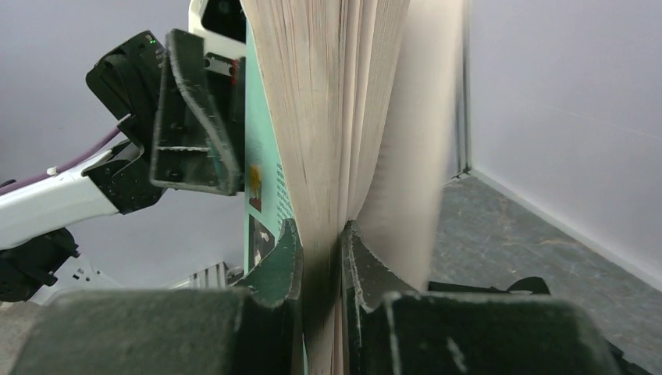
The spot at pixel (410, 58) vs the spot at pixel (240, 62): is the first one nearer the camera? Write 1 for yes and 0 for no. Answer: 1
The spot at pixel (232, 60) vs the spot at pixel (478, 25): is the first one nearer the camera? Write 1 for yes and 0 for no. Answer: 1
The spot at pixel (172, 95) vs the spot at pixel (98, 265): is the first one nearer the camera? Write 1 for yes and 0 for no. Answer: 1
